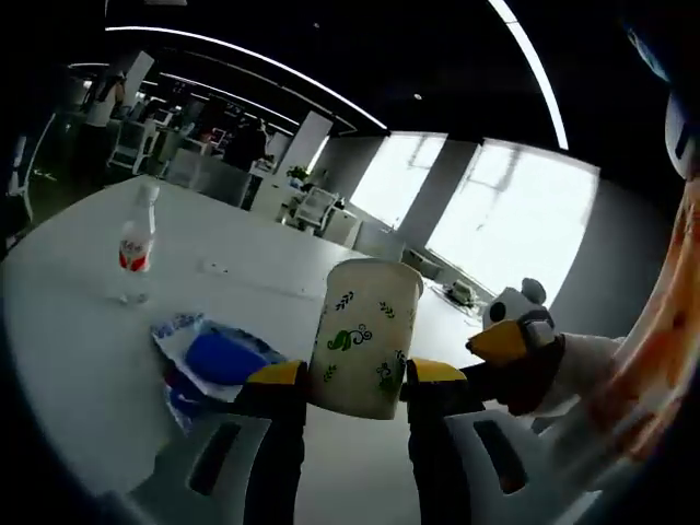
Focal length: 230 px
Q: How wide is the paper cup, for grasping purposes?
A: 0.047 meters
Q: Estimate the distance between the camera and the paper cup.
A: 0.106 meters
